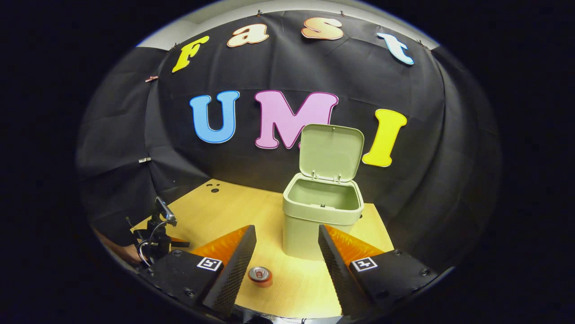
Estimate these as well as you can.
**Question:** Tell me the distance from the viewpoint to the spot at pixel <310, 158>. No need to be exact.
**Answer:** roughly 46cm

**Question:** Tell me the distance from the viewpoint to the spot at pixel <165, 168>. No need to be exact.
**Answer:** roughly 75cm

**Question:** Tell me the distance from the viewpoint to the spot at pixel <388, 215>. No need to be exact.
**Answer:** roughly 71cm

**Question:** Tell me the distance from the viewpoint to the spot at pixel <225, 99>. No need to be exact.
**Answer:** roughly 57cm

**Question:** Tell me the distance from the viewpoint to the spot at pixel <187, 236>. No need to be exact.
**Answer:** roughly 41cm

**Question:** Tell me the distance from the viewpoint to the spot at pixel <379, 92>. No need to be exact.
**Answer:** roughly 43cm

